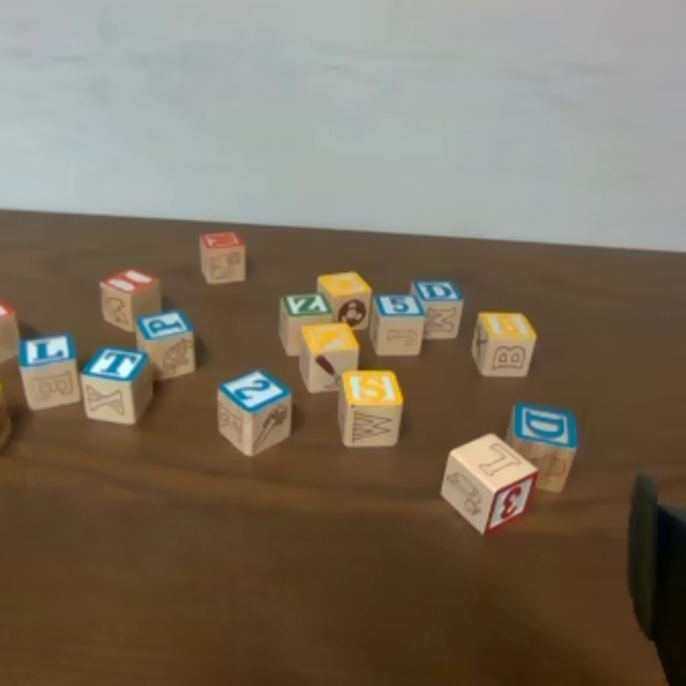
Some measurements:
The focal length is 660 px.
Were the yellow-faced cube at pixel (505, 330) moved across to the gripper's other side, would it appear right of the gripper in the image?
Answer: no
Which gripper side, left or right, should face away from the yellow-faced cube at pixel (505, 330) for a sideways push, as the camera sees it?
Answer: left
